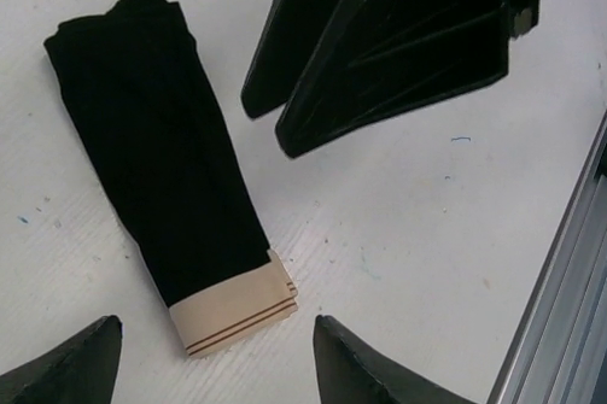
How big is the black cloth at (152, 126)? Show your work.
Physical size ~ 19.1 cm
Endpoints: (104, 15), (221, 282)
Apparent size = sqrt((221 - 104)**2 + (282 - 15)**2) = 292 px
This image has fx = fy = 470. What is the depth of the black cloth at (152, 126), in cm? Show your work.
Distance = focal length * physical size / apparent size = 470 * 19.1 / 292 = 30.7 cm
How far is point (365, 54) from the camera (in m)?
0.16
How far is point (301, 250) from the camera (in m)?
0.34
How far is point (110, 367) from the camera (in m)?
0.14
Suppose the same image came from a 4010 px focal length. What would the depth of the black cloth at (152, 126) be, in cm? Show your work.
Distance = focal length * physical size / apparent size = 4010 * 19.1 / 292 = 262.3 cm
